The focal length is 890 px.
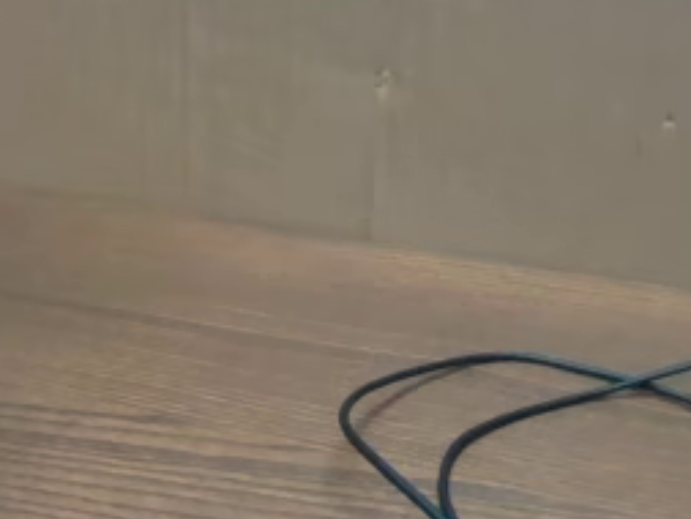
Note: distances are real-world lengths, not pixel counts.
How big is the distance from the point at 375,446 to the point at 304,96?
29.6 cm

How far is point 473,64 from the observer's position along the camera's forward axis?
0.59 meters

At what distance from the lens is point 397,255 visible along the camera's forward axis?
25.07 inches

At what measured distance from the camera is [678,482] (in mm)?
409

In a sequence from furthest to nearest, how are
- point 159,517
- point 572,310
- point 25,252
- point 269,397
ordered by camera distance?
point 25,252
point 572,310
point 269,397
point 159,517

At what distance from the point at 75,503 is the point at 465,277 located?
31.4 centimetres

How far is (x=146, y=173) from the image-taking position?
0.69 meters

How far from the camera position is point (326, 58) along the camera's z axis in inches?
24.46

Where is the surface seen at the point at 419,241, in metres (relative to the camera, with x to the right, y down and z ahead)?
(0.055, -0.013, 0.650)

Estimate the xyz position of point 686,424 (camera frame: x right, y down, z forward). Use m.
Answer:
(0.176, 0.085, 0.452)

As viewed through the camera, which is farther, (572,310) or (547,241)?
(547,241)

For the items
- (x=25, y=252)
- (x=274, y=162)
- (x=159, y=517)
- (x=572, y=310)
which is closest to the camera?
(x=159, y=517)

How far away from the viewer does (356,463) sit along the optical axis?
0.41 m

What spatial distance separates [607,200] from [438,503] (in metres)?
0.29

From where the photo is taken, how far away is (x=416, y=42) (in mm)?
600

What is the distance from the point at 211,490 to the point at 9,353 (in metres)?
0.17

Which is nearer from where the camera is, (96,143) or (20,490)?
(20,490)

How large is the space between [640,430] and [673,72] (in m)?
0.24

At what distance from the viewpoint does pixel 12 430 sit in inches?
16.93

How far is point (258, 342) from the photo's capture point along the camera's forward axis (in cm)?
51.3

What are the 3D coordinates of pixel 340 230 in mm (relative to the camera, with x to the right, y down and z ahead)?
(-3, -21, 664)

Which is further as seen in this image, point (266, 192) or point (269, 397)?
point (266, 192)

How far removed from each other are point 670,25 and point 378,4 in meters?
0.19
